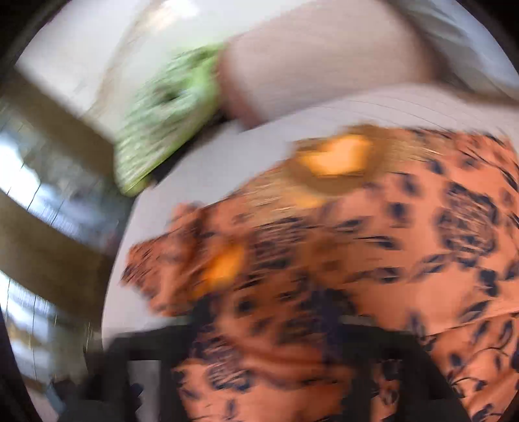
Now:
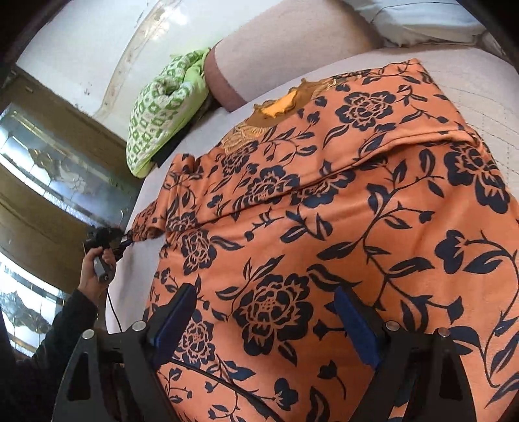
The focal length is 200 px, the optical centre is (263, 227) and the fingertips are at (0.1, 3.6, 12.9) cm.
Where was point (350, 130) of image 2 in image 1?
[450, 268]
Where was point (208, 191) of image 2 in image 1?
[230, 283]
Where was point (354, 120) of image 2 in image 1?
[454, 247]
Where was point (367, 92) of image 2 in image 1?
[466, 189]
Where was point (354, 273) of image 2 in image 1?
out of view
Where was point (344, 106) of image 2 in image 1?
[441, 210]
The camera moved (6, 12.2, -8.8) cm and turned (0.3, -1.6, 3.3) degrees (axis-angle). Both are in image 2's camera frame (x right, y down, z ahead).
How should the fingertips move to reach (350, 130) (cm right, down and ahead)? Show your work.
Same point in image 1: (450, 268)
Lens distortion: too large to triangulate
Depth ≈ 17.6 cm
Right of the camera ≈ 9.0 cm
Down from the camera ≈ -10.0 cm
From the fingertips = (right, down, depth) − fingertips = (9.0, -10.0, 17.6) − (0.1, 3.6, 12.9) = (8.9, -13.6, 4.7) cm
Between the fingers? no
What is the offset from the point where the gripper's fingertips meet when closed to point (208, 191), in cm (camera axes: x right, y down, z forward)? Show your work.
Same point in image 1: (230, 283)
Lens distortion: small
Without the rotation = (230, 283) rotated by (-0.3, 1.6, -3.3) degrees = (239, 286)
Disparity in y = 286 − 191 = 95 px
Pixels from centre = 286 − 227 = 59 px
Depth = (focal length × move down − pixels from centre × move ahead) / disparity = (200 × 12.2 − 59 × (-8.8)) / 95 = (2440 − (-519.2)) / 95 = 2959.2 / 95 = 31.1 cm
Right of the camera ≈ -8.8 cm
Down from the camera ≈ -5.8 cm
From the fingertips = (right, down, depth) − fingertips = (-8.8, -5.8, 31.1) − (0.1, 3.6, 12.9) = (-8.9, -9.4, 18.2) cm
Between the fingers? no
